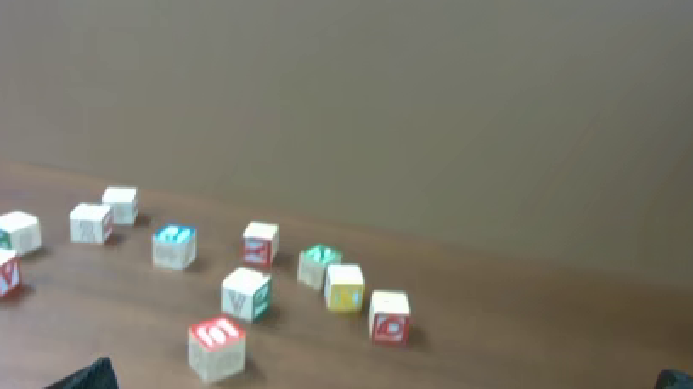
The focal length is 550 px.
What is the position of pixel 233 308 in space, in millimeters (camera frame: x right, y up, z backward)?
(-92, -95, -464)

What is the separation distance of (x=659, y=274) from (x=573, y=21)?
0.30 metres

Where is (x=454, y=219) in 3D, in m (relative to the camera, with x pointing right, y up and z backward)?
(0.125, -0.029, -0.628)

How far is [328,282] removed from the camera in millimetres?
490

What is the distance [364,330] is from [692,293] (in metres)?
0.39

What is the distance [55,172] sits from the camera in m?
0.72

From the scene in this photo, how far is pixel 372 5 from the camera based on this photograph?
1.874 ft

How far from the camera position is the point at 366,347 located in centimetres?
44.6

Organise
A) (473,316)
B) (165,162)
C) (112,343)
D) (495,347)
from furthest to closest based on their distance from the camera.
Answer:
1. (165,162)
2. (473,316)
3. (495,347)
4. (112,343)

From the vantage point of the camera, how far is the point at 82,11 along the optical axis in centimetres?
64.7

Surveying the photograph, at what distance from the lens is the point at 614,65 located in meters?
0.54

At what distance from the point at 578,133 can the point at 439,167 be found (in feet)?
0.50

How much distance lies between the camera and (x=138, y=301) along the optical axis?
47.7 cm

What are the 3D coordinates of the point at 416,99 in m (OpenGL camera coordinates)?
(0.077, 0.103, -0.592)

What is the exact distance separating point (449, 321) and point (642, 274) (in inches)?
10.45

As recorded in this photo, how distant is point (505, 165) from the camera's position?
59.3cm

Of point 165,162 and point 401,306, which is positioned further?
point 165,162

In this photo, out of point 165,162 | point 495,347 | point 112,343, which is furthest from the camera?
point 165,162

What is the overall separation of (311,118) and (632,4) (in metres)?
0.35

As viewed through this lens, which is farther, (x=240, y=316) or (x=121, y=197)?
(x=121, y=197)

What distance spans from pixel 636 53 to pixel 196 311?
481 mm

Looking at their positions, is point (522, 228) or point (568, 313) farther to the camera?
point (522, 228)

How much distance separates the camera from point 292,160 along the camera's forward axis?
0.65 meters
